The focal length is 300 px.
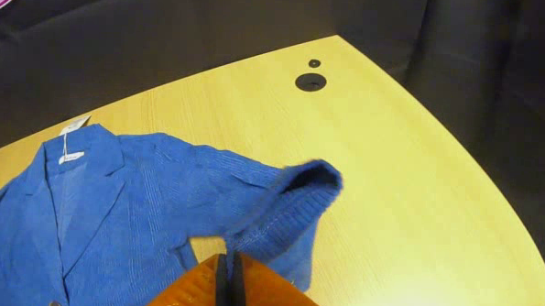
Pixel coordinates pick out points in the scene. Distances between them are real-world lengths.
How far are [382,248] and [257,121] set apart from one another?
284mm

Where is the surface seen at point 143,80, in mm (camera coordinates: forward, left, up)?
(541, 260, 170)

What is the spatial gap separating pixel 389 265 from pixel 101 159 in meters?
0.443

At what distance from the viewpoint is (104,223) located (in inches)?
12.80

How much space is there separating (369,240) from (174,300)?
25.5cm

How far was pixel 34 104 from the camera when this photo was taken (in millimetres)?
469

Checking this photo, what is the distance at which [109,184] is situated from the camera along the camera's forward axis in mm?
372

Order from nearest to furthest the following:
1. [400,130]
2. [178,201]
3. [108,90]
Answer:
[178,201] < [400,130] < [108,90]

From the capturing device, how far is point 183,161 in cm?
40.4

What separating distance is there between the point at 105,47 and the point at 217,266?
505 millimetres

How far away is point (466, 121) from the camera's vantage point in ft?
2.352

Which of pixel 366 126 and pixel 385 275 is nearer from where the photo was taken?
pixel 385 275

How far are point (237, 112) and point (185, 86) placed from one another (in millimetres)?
155

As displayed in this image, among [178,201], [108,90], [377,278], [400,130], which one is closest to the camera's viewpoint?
[377,278]

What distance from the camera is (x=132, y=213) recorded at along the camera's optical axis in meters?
0.335

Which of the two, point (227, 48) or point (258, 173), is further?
point (227, 48)

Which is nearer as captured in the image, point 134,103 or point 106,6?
point 106,6

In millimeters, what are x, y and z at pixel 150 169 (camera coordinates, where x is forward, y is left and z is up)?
(388, 171, -27)

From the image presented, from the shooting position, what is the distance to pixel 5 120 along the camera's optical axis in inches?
18.07

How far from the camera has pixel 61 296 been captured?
0.823 ft

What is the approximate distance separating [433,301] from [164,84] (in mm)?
624

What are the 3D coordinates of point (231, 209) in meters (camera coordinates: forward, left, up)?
(0.345, 0.048, -0.077)

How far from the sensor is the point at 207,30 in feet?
1.634
